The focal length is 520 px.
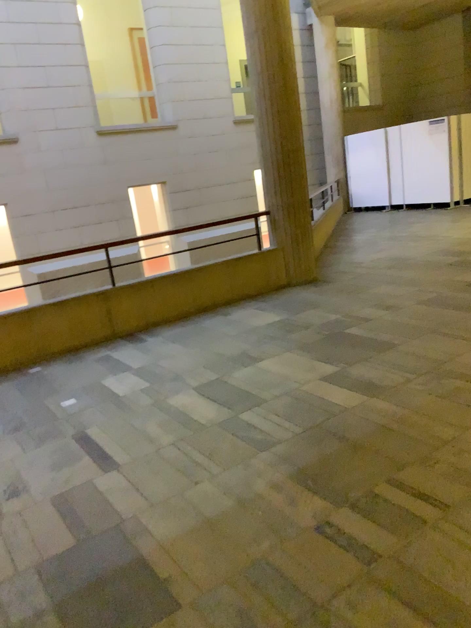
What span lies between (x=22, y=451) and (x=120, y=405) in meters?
0.69

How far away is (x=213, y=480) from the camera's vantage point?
249cm

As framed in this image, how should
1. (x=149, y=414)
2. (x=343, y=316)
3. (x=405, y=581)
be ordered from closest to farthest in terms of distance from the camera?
(x=405, y=581) < (x=149, y=414) < (x=343, y=316)

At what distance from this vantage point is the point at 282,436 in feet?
9.22

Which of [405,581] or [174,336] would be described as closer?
[405,581]

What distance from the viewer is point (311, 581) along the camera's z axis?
179cm

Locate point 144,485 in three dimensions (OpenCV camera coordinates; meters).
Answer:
(-0.43, 0.86, 2.52)

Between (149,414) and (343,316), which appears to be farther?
(343,316)

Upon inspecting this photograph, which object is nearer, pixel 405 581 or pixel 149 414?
pixel 405 581

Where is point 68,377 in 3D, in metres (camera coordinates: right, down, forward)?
(-1.34, 0.57, 4.22)

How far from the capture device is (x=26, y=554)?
7.06ft

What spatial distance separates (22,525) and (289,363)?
2099mm

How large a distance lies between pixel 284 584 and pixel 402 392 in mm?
1611

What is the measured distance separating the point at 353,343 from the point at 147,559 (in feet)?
8.19

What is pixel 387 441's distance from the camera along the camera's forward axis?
2600mm

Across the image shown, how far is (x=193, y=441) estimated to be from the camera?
2.90 meters

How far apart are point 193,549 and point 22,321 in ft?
10.9

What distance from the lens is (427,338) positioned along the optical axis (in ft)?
12.9

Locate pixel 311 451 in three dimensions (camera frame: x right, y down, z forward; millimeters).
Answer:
(386, 722, 2617)

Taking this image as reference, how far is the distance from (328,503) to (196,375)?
72.9 inches

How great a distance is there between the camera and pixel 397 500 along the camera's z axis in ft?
7.05

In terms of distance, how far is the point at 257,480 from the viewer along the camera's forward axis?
2.44m

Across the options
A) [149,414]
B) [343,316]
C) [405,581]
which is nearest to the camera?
[405,581]
